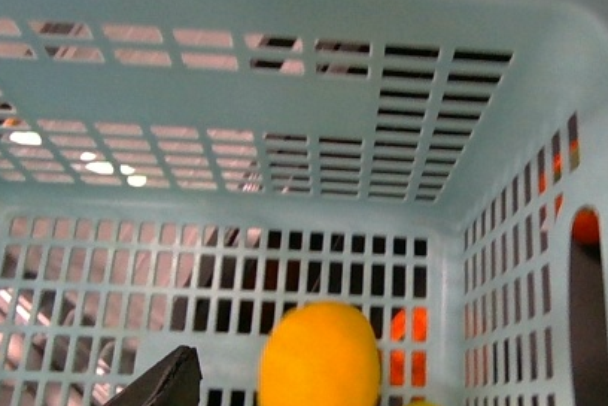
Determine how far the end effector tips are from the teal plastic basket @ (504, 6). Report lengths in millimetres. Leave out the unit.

158

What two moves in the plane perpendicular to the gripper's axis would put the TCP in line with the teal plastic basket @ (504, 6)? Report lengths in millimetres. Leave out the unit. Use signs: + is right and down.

[35, -35]

